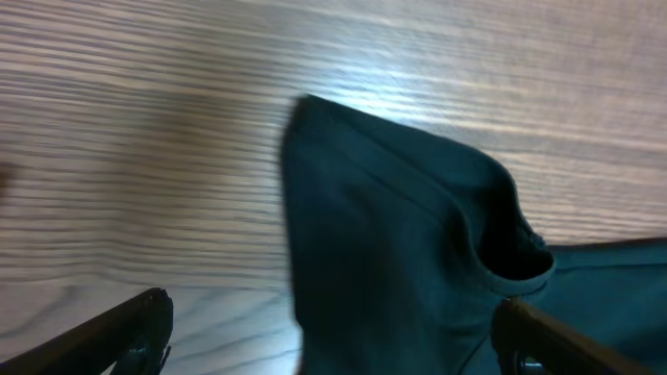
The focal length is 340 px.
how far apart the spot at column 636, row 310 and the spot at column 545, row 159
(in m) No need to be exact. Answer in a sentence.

The vector from the spot at column 636, row 310 to the spot at column 545, row 159 has a length of 0.12 metres.

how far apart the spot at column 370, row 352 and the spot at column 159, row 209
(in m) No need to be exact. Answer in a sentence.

The vector from the spot at column 370, row 352 to the spot at column 159, row 209 has a length of 0.13 metres.

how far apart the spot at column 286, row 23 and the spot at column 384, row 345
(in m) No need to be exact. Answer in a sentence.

The vector from the spot at column 286, row 23 to the spot at column 384, row 345 has a length of 0.17 metres.

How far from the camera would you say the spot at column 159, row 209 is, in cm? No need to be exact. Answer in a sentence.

From the lens, the spot at column 159, row 209 is about 15 centimetres away.

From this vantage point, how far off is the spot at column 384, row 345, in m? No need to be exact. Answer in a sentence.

The estimated depth of the spot at column 384, row 345 from the camera is 0.19 metres.

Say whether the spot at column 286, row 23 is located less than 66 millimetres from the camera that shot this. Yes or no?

No

